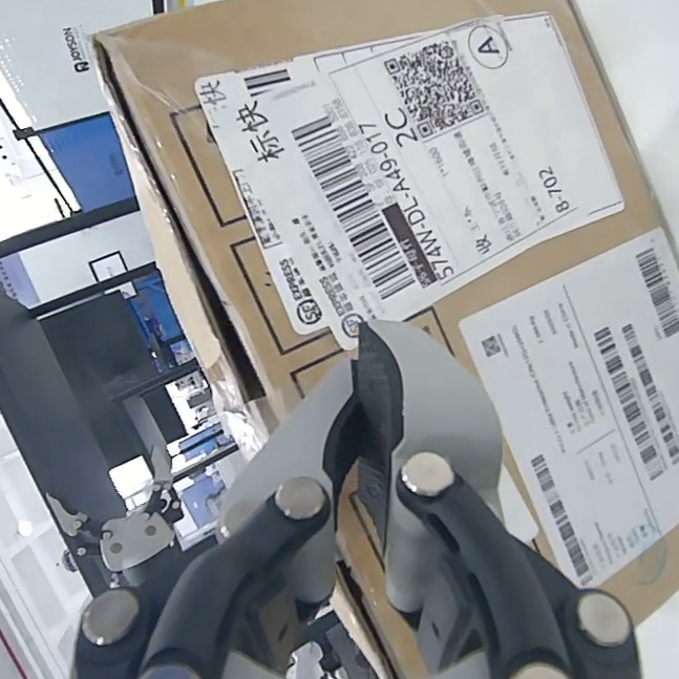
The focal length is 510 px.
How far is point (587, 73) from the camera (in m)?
0.182
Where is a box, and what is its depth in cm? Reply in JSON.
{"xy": [410, 143], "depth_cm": 15.7}
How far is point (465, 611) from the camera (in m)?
0.072
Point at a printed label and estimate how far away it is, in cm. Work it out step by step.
Pixel: (597, 369)
Opposite edges: (559, 274), (664, 533)
Apparent span = sqrt((664 - 559)^2 + (533 - 274)^2) = 279 px
Actual span: about 10.0 cm
Distance = focal length * actual span / apparent span = 510 * 10.0 / 279 = 18.3 cm
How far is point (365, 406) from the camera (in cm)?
10.9
